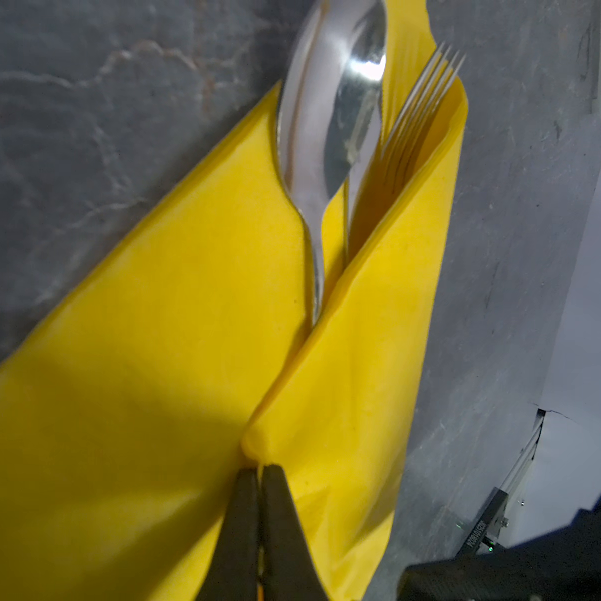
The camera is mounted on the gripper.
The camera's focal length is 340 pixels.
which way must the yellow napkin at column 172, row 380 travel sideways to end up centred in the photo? right
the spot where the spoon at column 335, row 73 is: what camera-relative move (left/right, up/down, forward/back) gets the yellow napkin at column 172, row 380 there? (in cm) 3.6 to the right; 6.3 up; 0.1 forward
